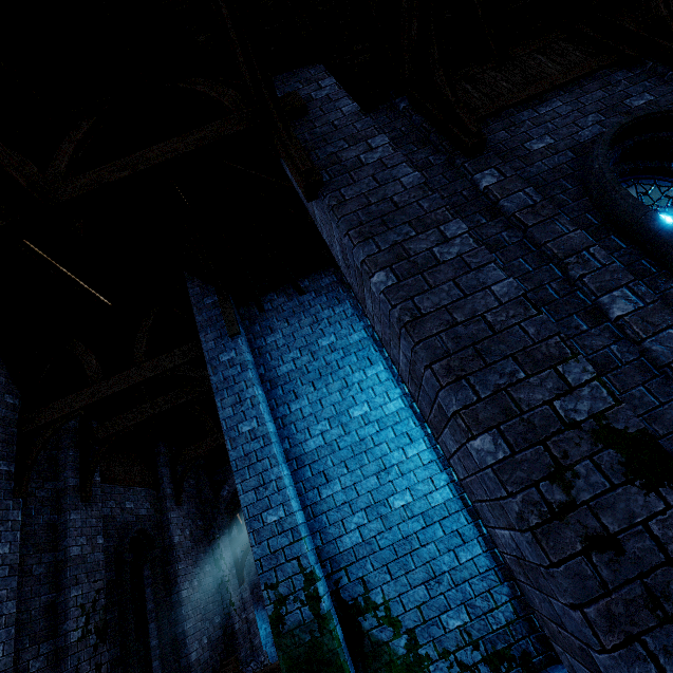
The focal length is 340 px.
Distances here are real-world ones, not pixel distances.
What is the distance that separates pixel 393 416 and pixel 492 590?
2665mm

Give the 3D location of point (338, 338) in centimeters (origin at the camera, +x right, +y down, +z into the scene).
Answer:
(5, 4, 671)

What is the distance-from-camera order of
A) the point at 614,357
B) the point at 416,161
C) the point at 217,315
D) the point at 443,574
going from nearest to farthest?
the point at 614,357 < the point at 416,161 < the point at 443,574 < the point at 217,315

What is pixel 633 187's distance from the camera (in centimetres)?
410

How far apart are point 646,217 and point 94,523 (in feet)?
37.2

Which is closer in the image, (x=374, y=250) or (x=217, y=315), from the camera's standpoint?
(x=374, y=250)

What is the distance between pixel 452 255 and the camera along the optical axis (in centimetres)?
294

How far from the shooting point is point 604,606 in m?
1.77

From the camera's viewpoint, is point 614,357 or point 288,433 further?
point 288,433

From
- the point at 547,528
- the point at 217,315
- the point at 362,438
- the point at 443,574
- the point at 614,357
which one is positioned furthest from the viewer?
the point at 217,315

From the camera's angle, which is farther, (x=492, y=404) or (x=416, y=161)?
(x=416, y=161)

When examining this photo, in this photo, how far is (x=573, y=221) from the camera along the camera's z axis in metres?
3.53

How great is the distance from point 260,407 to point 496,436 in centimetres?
449

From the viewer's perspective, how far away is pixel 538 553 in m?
1.95

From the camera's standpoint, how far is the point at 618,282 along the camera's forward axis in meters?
3.06

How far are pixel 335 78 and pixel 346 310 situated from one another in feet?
12.5

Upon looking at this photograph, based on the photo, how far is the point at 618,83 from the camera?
4.42m

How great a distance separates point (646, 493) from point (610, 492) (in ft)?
0.62

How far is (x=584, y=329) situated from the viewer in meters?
2.98

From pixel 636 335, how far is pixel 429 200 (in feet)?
6.99

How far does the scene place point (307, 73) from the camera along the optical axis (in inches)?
187

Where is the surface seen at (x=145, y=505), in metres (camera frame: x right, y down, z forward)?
(-5.87, 5.20, 10.39)

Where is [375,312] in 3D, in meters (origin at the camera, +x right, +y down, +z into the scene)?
(0.40, -0.24, 3.41)
